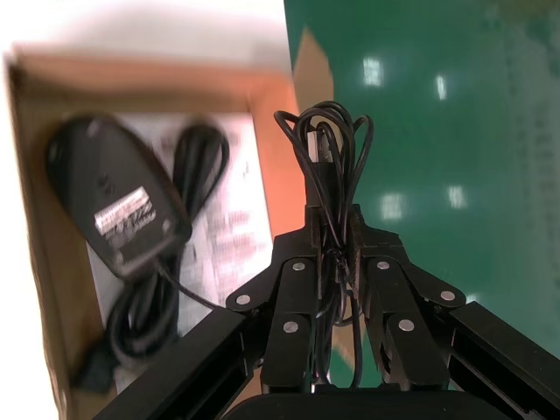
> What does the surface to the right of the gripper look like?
It is a smooth green surface with bright light reflections on it.
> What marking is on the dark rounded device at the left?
It has a small white rectangular label on it.
> Which is the closer of the two, the point near <234, 220> or pixel <45, 256>?
pixel <45, 256>
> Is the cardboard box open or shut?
The cardboard box is open.
